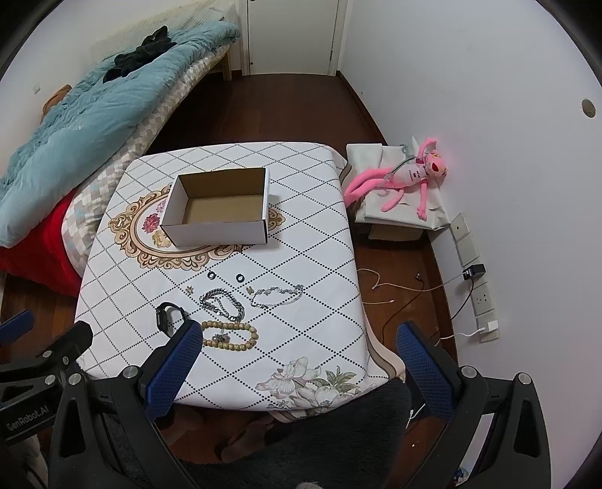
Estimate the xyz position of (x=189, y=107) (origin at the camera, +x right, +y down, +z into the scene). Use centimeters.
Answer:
(-87.1, -117.2, 140.3)

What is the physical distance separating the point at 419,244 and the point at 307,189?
68.8 cm

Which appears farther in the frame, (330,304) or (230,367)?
(330,304)

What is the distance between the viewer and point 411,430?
2.031 feet

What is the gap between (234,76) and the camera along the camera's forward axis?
1.704 m

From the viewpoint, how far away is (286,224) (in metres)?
0.419

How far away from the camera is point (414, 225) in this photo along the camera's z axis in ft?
2.470

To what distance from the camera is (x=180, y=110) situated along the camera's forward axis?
1.377m

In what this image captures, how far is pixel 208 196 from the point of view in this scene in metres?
0.437

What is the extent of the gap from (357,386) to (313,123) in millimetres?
1457

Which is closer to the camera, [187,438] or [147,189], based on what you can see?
[147,189]

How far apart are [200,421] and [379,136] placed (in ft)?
5.336

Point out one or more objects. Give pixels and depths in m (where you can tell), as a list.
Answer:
- thick silver chain (222, 303)
- pink plush toy (406, 177): 0.771 m
- small gold earring (191, 289): 0.351 m
- empty white cardboard box (218, 211): 0.423 m
- thin silver bracelet (277, 296)
- table (312, 263): 0.387 m

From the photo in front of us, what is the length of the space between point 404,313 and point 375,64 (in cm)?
145.4

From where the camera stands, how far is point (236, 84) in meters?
1.607

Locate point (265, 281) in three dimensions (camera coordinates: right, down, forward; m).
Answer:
(-0.056, 0.042, 0.367)

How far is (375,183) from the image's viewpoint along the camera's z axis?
793 millimetres

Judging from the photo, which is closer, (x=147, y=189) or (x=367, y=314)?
(x=147, y=189)
